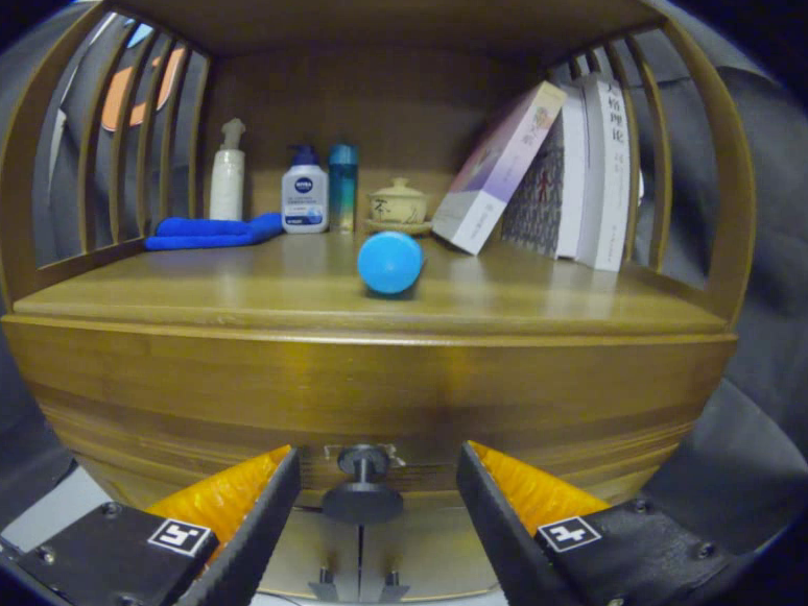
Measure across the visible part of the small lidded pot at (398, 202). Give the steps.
Real size ≈ 7.2 cm
Opposite edges: (368, 203), (428, 206)
Apparent size = √((428 − 368)² + (206 − 203)²) = 60 px
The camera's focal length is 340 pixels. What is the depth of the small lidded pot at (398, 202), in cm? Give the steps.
Depth = focal length × real size ÷ apparent size = 340 × 7.2 ÷ 60 = 40.8 cm
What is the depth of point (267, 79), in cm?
34.5
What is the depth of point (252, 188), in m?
0.42
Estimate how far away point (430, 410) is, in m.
0.14
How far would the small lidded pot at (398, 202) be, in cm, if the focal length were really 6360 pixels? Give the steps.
Depth = focal length × real size ÷ apparent size = 6360 × 7.2 ÷ 60 = 763.2 cm
